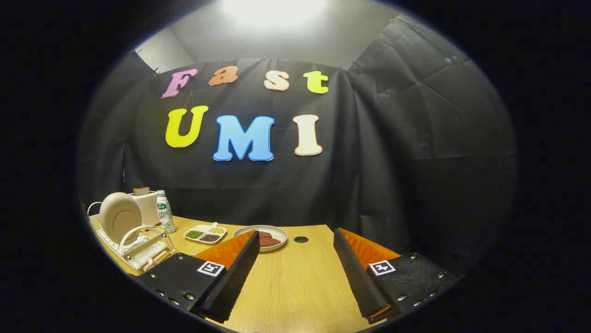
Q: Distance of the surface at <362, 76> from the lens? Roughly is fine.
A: around 79 centimetres
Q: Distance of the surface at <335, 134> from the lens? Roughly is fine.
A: around 87 centimetres
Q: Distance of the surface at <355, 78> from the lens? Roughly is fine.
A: around 86 centimetres
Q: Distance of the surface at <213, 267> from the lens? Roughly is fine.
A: around 6 centimetres
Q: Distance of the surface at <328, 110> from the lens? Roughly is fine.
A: around 90 centimetres
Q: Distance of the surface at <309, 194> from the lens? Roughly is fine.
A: around 82 centimetres
